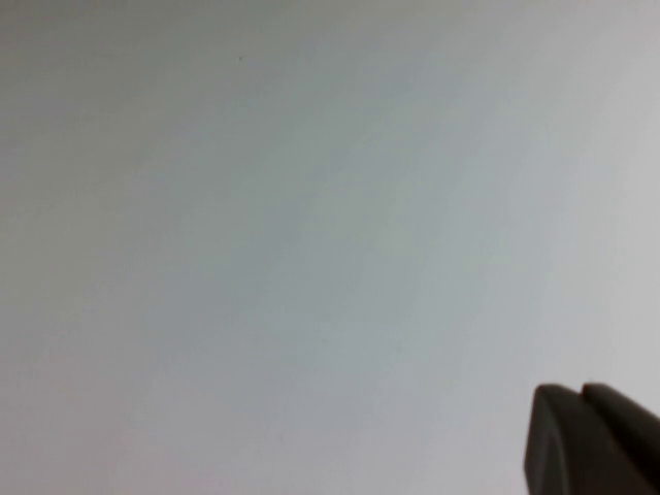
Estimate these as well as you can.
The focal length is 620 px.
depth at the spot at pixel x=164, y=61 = 460 millimetres.
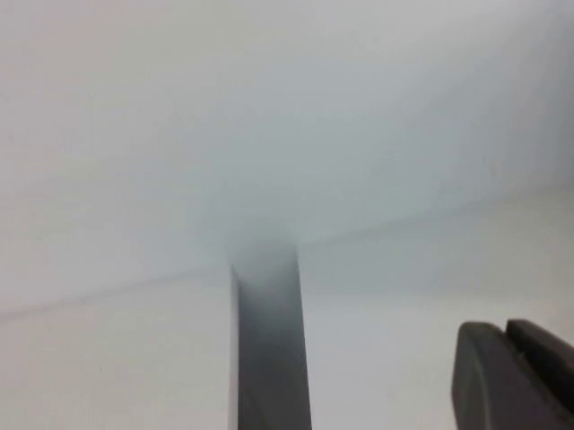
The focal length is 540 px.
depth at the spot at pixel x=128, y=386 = 633 millimetres.
